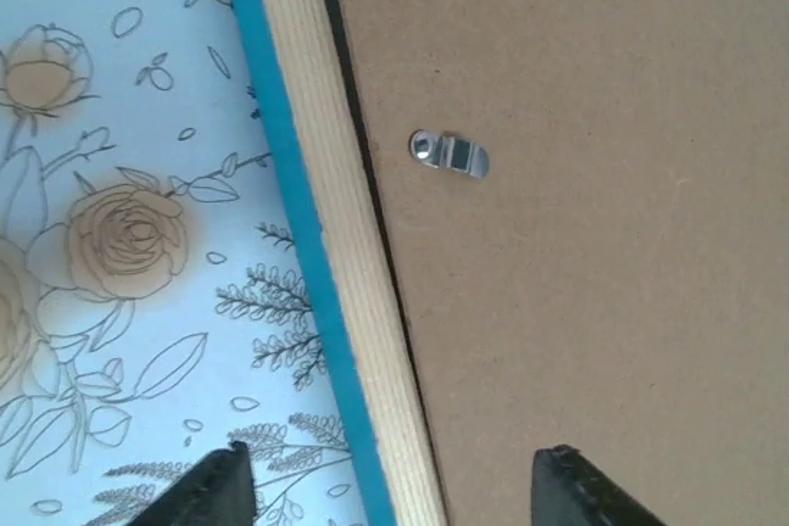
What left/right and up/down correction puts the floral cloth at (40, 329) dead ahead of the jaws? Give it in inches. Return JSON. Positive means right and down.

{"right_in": -3.0, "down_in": 0.0}

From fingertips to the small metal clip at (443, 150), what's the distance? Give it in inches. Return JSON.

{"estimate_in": 3.9}

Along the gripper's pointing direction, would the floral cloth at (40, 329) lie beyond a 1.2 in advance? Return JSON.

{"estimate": true}

